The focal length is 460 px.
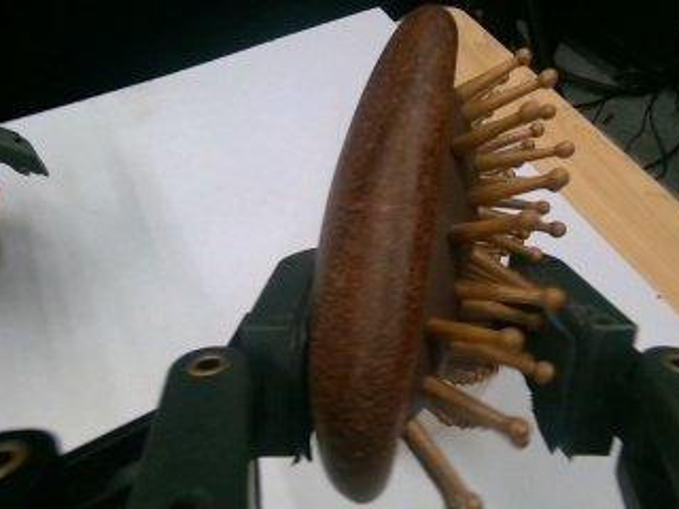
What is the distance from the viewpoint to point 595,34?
1.39 meters

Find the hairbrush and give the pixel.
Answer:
[385,213]

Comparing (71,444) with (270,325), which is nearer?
(270,325)

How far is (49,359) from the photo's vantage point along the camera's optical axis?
1.020ft

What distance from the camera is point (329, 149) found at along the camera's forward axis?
1.289ft

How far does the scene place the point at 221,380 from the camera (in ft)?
0.21

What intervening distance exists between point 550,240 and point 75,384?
33.7cm

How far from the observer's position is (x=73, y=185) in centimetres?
38.6

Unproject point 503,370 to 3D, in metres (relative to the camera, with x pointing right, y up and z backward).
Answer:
(0.104, -0.073, -0.284)

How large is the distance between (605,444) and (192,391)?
2.62 inches

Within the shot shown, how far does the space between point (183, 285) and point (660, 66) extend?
1.56 meters

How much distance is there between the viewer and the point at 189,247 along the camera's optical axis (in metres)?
0.35

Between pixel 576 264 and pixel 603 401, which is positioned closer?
pixel 603 401

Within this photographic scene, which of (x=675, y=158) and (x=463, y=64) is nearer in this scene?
(x=463, y=64)

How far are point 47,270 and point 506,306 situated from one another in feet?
1.17

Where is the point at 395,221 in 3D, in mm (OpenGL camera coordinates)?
(8, 5, -64)

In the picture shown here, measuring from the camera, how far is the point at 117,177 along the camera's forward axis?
0.39 metres

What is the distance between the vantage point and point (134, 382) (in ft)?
0.98
